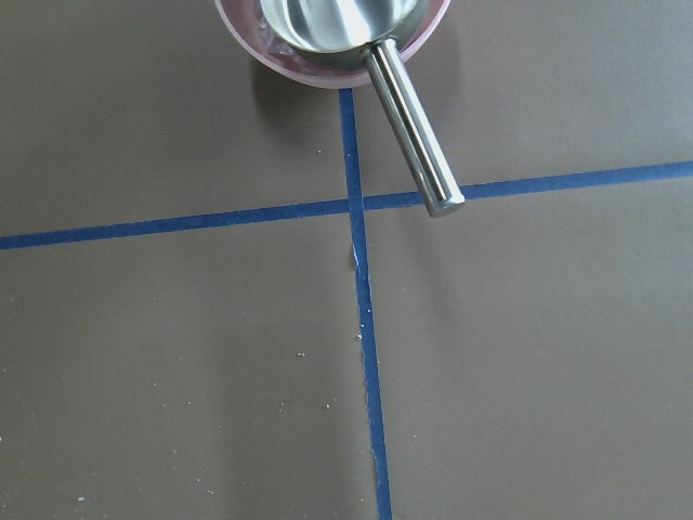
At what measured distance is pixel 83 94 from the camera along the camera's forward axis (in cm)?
38.2

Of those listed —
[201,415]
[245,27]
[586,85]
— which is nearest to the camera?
[245,27]

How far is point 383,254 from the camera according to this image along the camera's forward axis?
35.9cm

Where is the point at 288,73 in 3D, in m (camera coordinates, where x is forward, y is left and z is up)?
(0.297, 0.035, 0.110)

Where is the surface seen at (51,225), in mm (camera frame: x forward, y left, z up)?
(384, 228, 25)

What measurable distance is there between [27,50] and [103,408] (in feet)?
0.928

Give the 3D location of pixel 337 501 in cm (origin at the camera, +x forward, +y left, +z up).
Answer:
(36.2, 0.8, -17.5)

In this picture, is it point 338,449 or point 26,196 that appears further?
point 26,196

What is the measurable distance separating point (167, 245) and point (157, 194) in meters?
0.039

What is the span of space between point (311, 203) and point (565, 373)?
214mm

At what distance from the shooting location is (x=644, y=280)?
0.341 meters

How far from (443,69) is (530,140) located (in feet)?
0.258

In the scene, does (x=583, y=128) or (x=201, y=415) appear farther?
(x=201, y=415)

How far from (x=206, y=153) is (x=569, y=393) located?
0.311 m

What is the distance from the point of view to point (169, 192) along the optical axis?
0.375 meters

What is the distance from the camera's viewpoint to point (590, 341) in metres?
0.344

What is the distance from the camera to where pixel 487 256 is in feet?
1.153

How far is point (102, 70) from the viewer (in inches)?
14.96

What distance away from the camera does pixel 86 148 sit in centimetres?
38.1

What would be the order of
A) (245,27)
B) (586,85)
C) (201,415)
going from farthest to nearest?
(201,415), (586,85), (245,27)

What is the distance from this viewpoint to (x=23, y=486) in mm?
386

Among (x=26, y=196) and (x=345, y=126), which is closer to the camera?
(x=345, y=126)

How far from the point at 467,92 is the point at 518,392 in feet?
0.700
